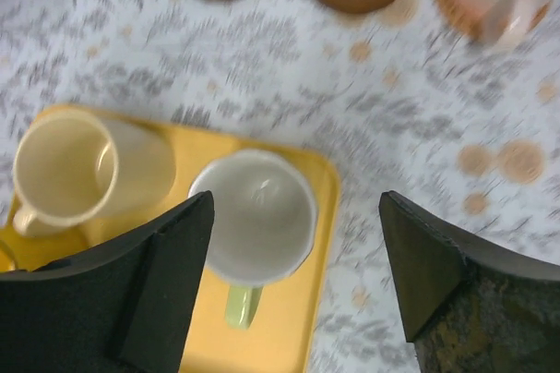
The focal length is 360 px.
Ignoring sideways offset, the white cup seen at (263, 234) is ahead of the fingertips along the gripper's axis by 2.5 inches.
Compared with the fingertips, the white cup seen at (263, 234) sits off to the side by 1.2 inches left.
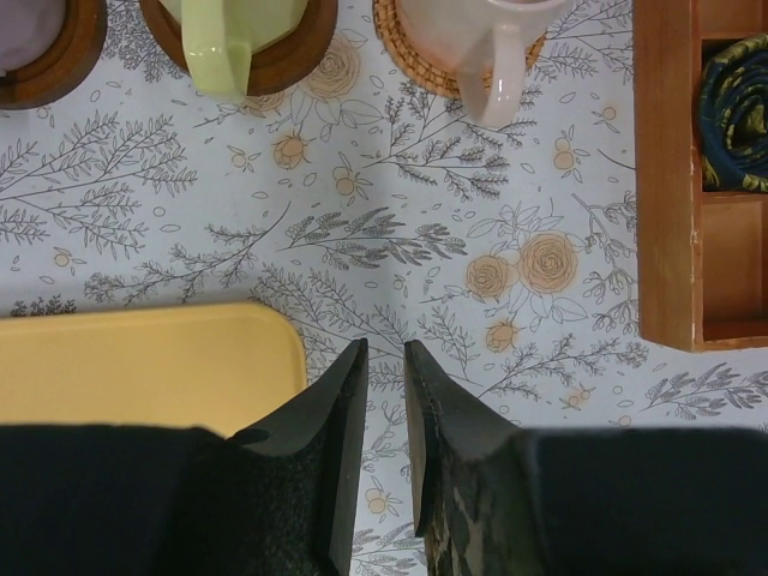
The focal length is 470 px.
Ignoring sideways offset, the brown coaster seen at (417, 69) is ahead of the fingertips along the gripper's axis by 7.8 inches.
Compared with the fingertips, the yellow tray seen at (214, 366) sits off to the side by 4.1 inches left.
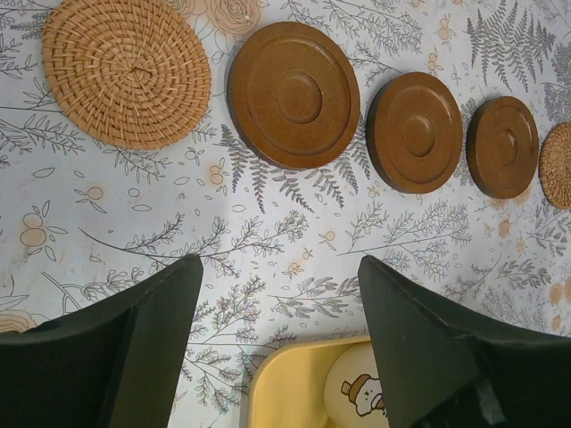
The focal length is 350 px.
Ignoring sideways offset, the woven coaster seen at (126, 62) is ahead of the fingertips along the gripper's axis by 5.1 inches.
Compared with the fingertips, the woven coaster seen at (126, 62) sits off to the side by 3.8 inches left.
